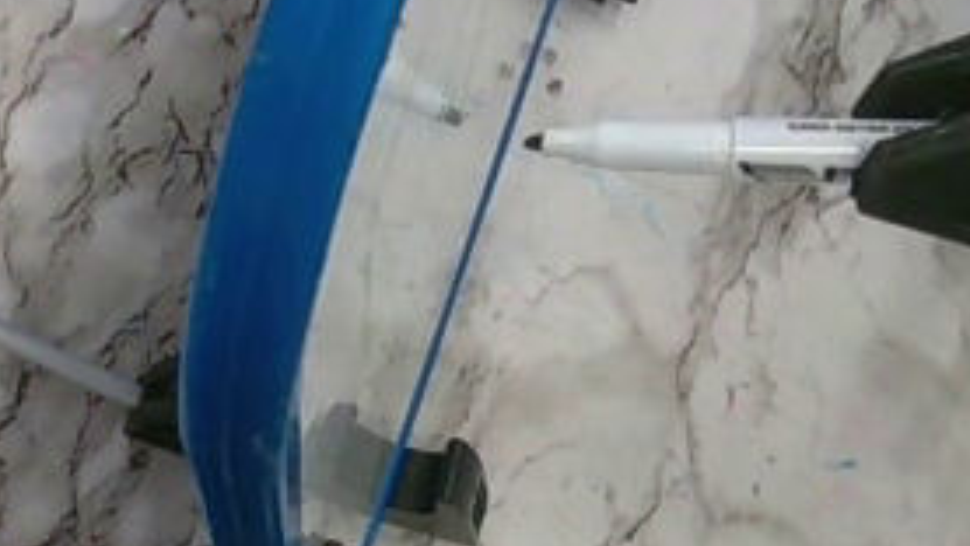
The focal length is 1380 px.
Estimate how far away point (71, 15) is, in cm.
27.9
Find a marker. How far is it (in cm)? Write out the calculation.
Location: (814, 148)
Opposite edges: (526, 139), (869, 150)
Apparent size = √((869 - 526)² + (150 - 139)²) = 343 px
Real size ≈ 5.2 cm
Depth = focal length · real size / apparent size = 1380 · 5.2 / 343 = 20.9 cm
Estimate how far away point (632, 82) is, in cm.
33.2
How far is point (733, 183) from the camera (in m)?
0.340
